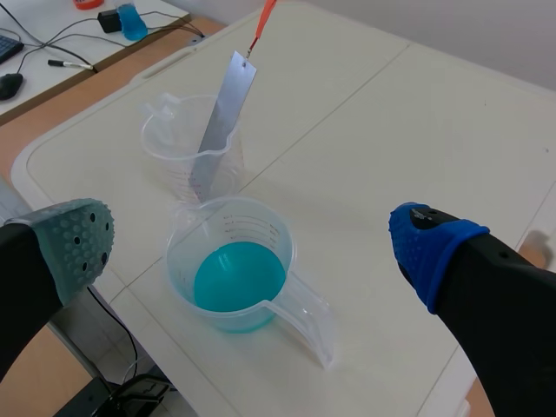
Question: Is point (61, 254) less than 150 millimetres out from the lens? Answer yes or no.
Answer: Yes.

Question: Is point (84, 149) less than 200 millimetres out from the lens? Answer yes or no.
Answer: No.

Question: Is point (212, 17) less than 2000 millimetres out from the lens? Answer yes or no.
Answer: Yes.

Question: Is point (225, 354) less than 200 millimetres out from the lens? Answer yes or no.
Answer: No.

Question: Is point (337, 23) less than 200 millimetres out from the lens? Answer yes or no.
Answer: No.

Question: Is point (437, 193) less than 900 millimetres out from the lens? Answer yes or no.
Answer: Yes.

